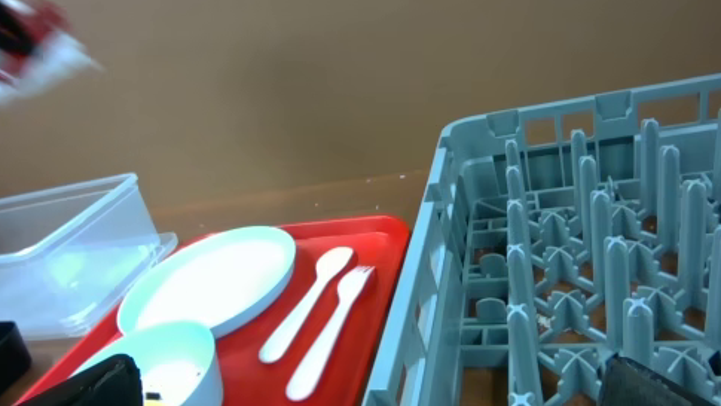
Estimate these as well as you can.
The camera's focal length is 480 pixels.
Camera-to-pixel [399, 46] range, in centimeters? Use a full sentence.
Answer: The camera is separated from pixel [399, 46] by 57.3 cm.
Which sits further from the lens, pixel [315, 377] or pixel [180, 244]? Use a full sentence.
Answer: Between pixel [180, 244] and pixel [315, 377], the object deeper in the scene is pixel [180, 244].
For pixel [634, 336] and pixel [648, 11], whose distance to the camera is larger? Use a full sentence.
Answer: In this photo, of pixel [634, 336] and pixel [648, 11], the more distant one is pixel [648, 11].
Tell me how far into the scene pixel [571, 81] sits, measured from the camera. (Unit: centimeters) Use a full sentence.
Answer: The estimated depth of pixel [571, 81] from the camera is 54.0 cm.
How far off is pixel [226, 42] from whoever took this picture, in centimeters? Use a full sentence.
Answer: The range from the camera to pixel [226, 42] is 62.6 cm.
